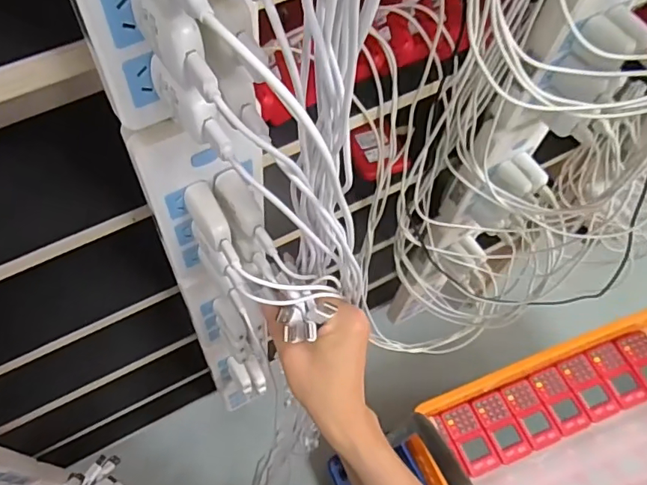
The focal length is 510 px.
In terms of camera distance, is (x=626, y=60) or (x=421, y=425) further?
(x=421, y=425)

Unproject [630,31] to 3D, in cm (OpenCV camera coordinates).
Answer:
(26.6, -18.7, 50.7)

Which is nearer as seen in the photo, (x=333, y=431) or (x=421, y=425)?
(x=333, y=431)

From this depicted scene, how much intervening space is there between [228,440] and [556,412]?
758 millimetres

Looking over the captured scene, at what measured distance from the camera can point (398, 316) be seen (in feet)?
3.564

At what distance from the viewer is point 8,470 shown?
0.617m

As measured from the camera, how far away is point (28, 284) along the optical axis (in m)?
0.554

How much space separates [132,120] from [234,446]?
45.97 inches

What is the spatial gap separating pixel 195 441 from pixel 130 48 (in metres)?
1.219

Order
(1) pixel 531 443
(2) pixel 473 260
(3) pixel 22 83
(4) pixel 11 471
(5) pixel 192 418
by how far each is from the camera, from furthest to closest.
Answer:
(5) pixel 192 418 → (1) pixel 531 443 → (2) pixel 473 260 → (4) pixel 11 471 → (3) pixel 22 83

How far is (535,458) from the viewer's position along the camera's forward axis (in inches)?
41.61

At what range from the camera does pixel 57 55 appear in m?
0.295

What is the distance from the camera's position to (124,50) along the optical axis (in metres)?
0.260

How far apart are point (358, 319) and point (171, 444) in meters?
1.073

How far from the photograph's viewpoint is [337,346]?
397mm

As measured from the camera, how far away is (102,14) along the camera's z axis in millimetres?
237

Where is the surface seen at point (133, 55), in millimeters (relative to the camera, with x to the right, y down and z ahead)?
(-104, -101, 265)

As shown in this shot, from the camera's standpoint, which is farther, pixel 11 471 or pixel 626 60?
pixel 11 471

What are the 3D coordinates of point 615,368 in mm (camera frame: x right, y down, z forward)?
(588, 263, 1150)

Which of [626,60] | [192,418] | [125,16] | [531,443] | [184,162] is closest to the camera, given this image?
[125,16]

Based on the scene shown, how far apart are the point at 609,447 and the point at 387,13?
38.63 inches

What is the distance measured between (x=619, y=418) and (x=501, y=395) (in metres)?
0.229

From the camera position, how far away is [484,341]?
1575 millimetres
